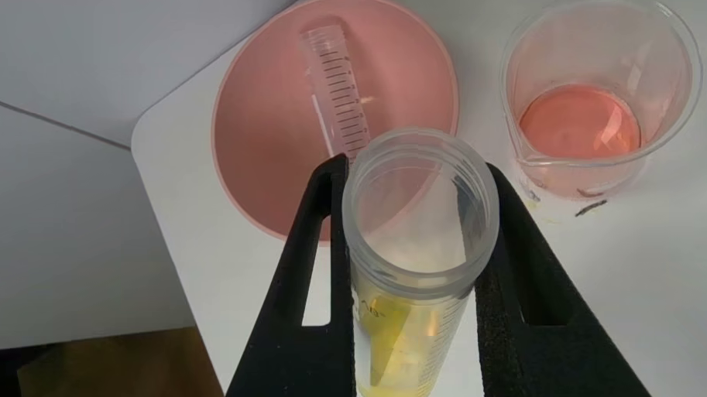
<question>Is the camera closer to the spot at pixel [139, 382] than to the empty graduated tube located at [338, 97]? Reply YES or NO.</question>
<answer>NO</answer>
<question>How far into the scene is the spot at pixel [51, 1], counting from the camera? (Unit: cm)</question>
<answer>29.3 cm</answer>
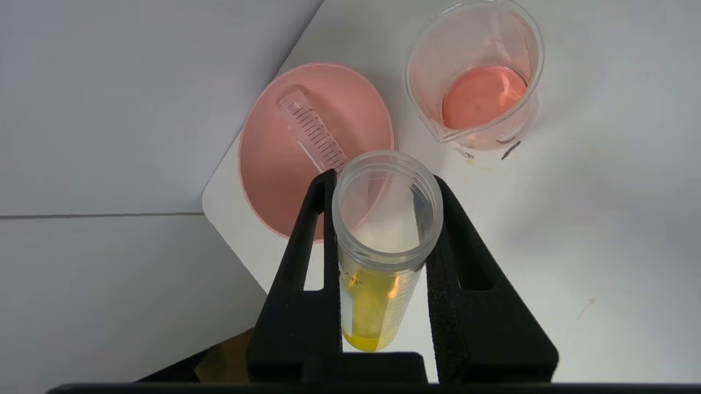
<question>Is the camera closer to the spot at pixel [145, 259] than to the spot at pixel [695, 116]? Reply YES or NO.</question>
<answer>NO</answer>
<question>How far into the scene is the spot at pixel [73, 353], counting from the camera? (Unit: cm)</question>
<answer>46.2 cm</answer>
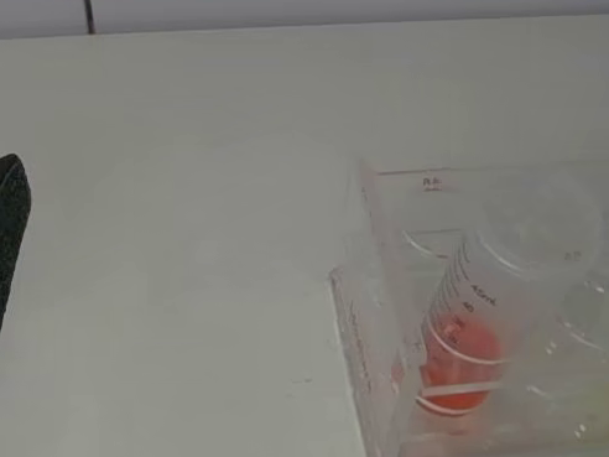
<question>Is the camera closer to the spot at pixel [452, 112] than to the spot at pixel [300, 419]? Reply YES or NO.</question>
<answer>NO</answer>
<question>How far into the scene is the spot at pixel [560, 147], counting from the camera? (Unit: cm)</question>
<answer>39.4 cm</answer>
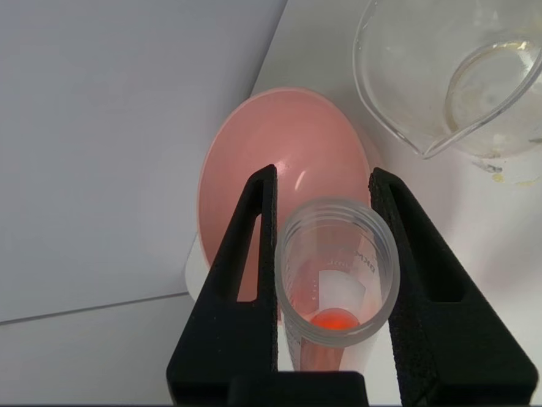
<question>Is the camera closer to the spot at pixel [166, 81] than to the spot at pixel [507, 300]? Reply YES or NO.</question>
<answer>NO</answer>
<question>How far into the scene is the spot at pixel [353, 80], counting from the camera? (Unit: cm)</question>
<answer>30.2 cm</answer>
